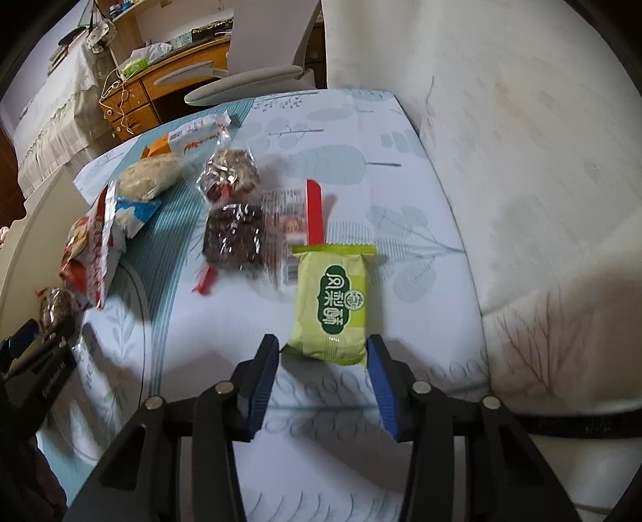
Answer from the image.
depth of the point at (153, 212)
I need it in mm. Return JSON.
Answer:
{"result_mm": 183}
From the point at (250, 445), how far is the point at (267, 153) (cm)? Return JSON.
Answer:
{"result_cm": 23.5}
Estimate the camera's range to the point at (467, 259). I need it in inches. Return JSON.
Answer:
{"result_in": 5.8}
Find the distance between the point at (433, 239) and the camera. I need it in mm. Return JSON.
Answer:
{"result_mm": 156}
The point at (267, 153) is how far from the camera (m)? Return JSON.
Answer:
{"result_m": 0.211}
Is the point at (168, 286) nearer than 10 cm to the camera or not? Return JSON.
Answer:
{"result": false}
